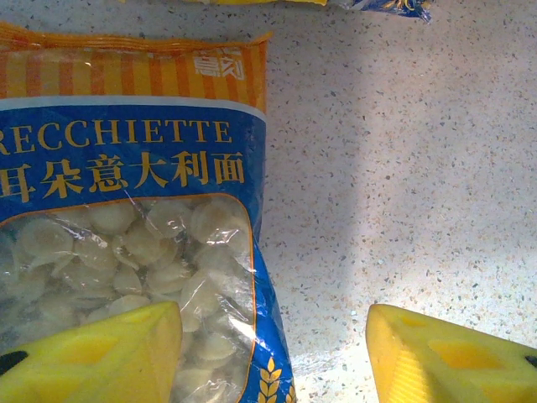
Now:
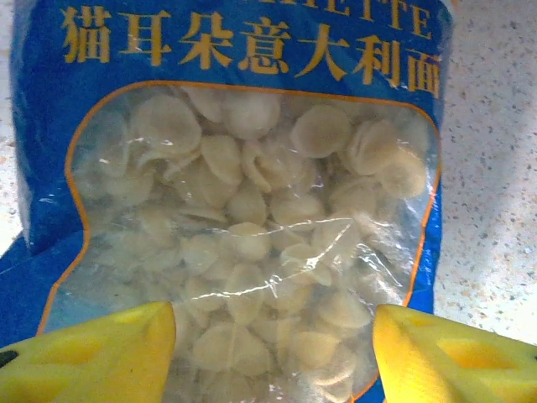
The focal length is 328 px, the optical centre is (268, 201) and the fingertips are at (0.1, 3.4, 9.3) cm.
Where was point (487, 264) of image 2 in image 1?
[350, 280]
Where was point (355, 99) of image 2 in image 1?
[177, 197]
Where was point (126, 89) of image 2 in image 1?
[7, 221]
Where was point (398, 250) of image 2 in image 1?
[240, 294]
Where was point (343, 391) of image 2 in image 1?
out of view
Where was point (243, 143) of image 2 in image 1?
[111, 239]
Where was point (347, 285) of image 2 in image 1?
[208, 328]
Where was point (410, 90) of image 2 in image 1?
[218, 183]
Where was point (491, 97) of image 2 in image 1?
[327, 150]
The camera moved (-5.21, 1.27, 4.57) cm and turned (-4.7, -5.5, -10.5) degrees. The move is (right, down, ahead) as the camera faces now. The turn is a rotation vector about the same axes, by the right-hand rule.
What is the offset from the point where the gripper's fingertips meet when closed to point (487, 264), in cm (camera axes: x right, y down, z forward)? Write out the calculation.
Match in image 1: (350, 280)
Lens distortion: small
Corrected for the turn = (350, 280) rotated by (4.7, 5.5, 10.5) degrees = (369, 270)
Disparity in x = 369 − 487 = -118 px
Pixels from centre = 369 − 268 = 101 px
Depth = (focal length × move right − pixels from centre × move ahead) / disparity = (328 × (-5.21) − 101 × 4.57) / (-118) = (-1708.88 − 461.57) / (-118) = -2170.45 / (-118) = 18.4 cm
Right of the camera ≈ 12.5 cm
Down from the camera ≈ 3.6 cm
From the fingertips = (right, down, depth) − fingertips = (12.5, 3.6, 18.4) − (0.1, 3.4, 9.3) = (12.4, 0.2, 9.1) cm
Between the fingers? no
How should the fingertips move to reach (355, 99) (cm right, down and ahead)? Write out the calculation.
Match in image 1: (177, 197)
Lens distortion: small
Corrected for the turn = (177, 197) rotated by (4.7, 5.5, 10.5) degrees = (214, 157)
Disparity in x = 214 − 355 = -141 px
Pixels from centre = 214 − 268 = -54 px
Depth = (focal length × move right − pixels from centre × move ahead) / disparity = (328 × (-5.21) − (-54) × 4.57) / (-141) = (-1708.88 − (-246.78)) / (-141) = -1462.1 / (-141) = 10.4 cm
Right of the camera = (x − centre x) × depth / focal length = (355 − 268) × 10.4 / 328 = 2.8 cm
Down from the camera = (y − centre y) × depth / focal length = (99 − 201) × 10.4 / 328 = -3.2 cm
From the fingertips = (right, down, depth) − fingertips = (2.8, -3.2, 10.4) − (0.1, 3.4, 9.3) = (2.7, -6.6, 1.1) cm
Between the fingers? no
